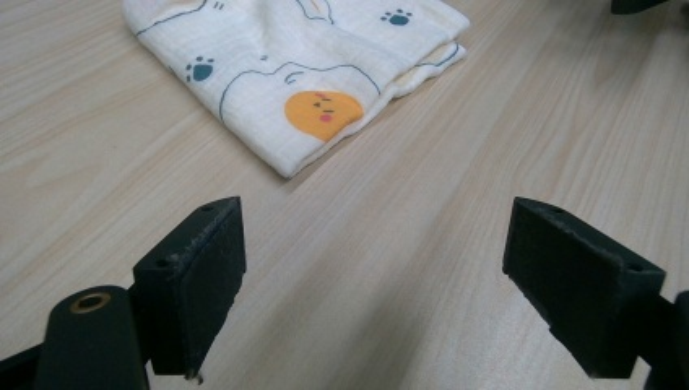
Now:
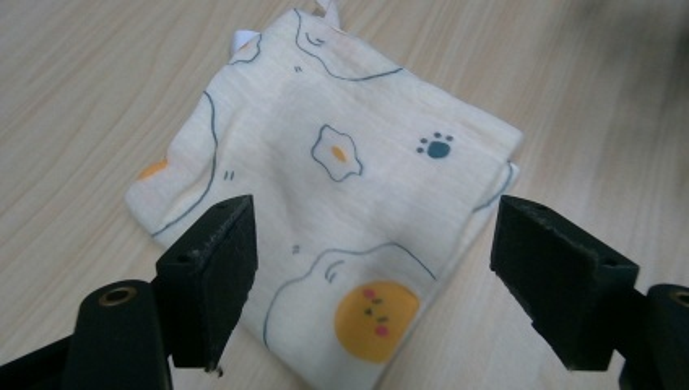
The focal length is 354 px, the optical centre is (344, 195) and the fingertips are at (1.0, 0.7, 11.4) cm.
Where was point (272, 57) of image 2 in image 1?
out of view
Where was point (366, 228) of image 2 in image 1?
[328, 54]
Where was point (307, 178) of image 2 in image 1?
[285, 9]
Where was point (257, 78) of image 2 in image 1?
out of view
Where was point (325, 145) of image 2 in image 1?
out of view
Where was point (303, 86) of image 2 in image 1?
out of view
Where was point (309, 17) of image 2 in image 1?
out of view
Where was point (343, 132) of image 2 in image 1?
out of view
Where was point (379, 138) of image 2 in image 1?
[351, 6]
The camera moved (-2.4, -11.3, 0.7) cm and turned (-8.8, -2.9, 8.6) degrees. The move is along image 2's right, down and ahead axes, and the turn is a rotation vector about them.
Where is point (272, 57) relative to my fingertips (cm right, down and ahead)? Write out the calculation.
Match in image 1: out of view, so can't triangulate
Estimated depth ≈ 19.4 cm
Right of the camera = (x − centre x) × depth / focal length = (272 − 344) × 19.4 / 354 = -3.9 cm
Down from the camera = (y − centre y) × depth / focal length = (57 − 195) × 19.4 / 354 = -7.6 cm
Offset = (right, down, depth) − fingertips = (-3.9, -7.6, 19.4) − (1.0, 0.7, 11.4) = (-4.9, -8.3, 8.0) cm
Between the fingers? no
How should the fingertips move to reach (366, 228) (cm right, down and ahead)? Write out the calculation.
Match in image 1: (328, 54)
Lens distortion: small
With the camera's turn undone = (328, 54) rotated by (8.8, 2.9, -8.6) degrees = (319, -10)
Disparity in y = -10 − 228 = -238 px
Pixels from centre = -10 − 195 = -205 px
Depth = (focal length × move down − pixels from centre × move ahead) / disparity = (354 × (-11.3) − (-205) × 0.7) / (-238) = (-4000.2 − (-143.5)) / (-238) = -3856.7 / (-238) = 16.2 cm
Right of the camera = (x − centre x) × depth / focal length = (366 − 344) × 16.2 / 354 = 1.0 cm
Down from the camera = (y − centre y) × depth / focal length = (228 − 195) × 16.2 / 354 = 1.5 cm
Offset = (right, down, depth) − fingertips = (1.0, 1.5, 16.2) − (1.0, 0.7, 11.4) = (0.0, 0.8, 4.8) cm
Between the fingers? no
